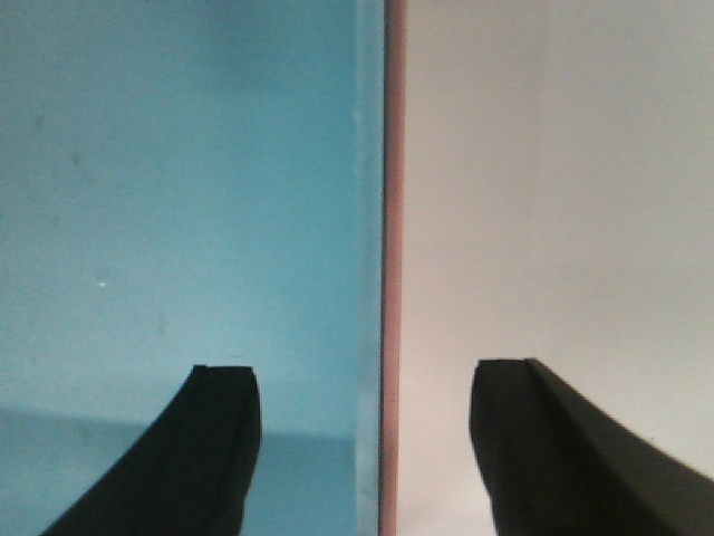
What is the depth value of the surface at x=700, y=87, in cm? roughly 18cm
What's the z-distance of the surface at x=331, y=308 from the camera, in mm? roughly 229mm
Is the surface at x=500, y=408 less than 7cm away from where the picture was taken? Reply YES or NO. NO
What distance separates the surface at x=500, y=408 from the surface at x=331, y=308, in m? roughly 0.13m
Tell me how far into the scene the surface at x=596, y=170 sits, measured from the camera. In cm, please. roughly 20cm
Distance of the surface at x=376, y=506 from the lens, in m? roughly 0.19m
